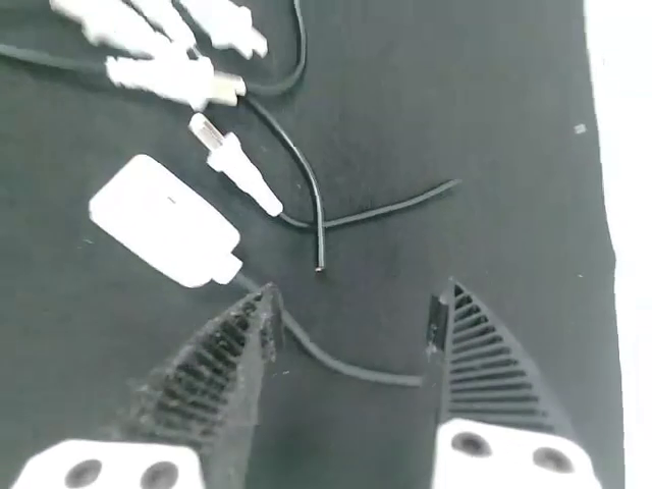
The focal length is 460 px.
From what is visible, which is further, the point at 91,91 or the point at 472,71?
the point at 472,71

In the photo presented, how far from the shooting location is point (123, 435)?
7.9cm

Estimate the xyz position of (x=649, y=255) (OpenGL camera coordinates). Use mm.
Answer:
(303, -16, -427)

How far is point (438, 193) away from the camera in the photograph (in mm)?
300

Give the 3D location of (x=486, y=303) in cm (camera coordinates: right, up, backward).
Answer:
(11.0, -4.3, -30.8)

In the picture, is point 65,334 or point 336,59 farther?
point 336,59

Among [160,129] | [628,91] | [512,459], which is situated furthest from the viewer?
[628,91]

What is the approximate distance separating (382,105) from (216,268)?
0.15m

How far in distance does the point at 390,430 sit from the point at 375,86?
20.0cm

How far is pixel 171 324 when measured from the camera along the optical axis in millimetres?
200

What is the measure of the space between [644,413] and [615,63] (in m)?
0.32

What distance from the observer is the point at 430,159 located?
0.986 ft

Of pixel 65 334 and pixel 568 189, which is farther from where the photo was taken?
pixel 568 189

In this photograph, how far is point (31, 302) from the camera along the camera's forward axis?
0.17m

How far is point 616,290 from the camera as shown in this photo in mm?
397

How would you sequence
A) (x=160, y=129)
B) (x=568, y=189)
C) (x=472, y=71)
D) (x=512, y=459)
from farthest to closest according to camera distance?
(x=568, y=189) → (x=472, y=71) → (x=160, y=129) → (x=512, y=459)

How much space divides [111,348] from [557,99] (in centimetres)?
38.0

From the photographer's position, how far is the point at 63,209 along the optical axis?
18.2 centimetres

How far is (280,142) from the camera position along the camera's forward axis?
24.1cm

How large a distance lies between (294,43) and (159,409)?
0.728ft

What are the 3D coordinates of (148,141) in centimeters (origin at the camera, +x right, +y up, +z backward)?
(-7.6, 4.3, -20.6)

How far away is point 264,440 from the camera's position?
8.55 inches

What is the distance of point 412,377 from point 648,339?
0.922ft
